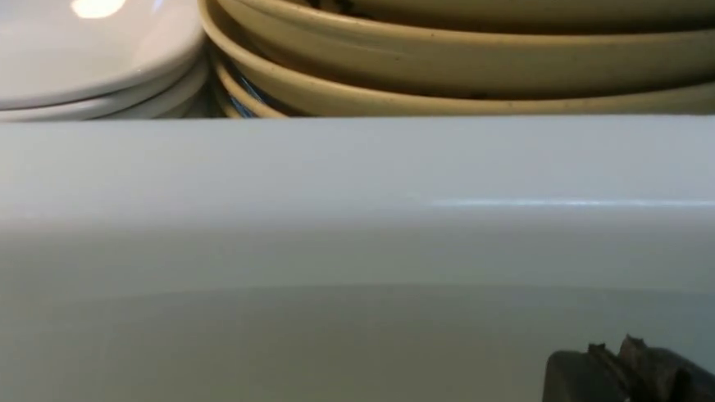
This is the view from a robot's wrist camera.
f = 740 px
**Question:** depth from camera for the white tub at (214, 241)
No need to be exact.
**Answer:** Somewhere near 5 inches.

**Question:** Range to the surface at (278, 7)? No need to be exact.
**Answer:** About 8 inches from the camera.

**Question:** What's the depth to the plates at (1, 21)? No need to be exact.
**Answer:** Somewhere near 12 inches.

**Question:** Distance of the surface at (365, 263) from the lens? No need to be exact.
**Answer:** It's about 6 inches away.

**Question:** the depth at the surface at (167, 307)? No need to be exact.
**Answer:** 6 inches or so.

**Question:** the depth at the surface at (667, 206)? No need to be exact.
**Answer:** I'd say 5 inches.

**Question:** What's the distance to the surface at (344, 150) from the camera position? No need to be exact.
**Answer:** I'd estimate 6 inches.

**Question:** Find the depth of the surface at (74, 255). No need to be exact.
**Answer:** It's 5 inches away.

